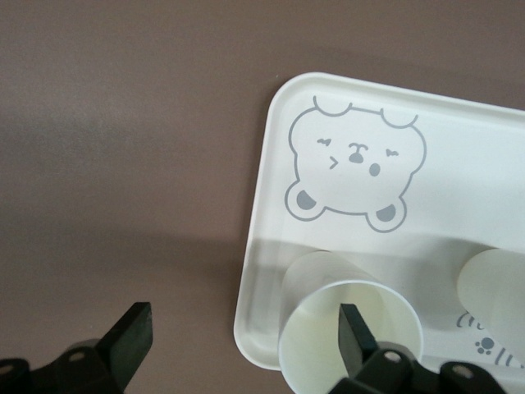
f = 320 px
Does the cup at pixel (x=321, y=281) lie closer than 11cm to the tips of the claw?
Yep
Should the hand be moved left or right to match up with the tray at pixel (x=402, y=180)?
right
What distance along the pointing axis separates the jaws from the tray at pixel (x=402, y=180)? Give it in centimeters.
8.0
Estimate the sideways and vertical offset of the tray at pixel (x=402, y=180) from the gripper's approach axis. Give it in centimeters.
right 11.3; up 7.0
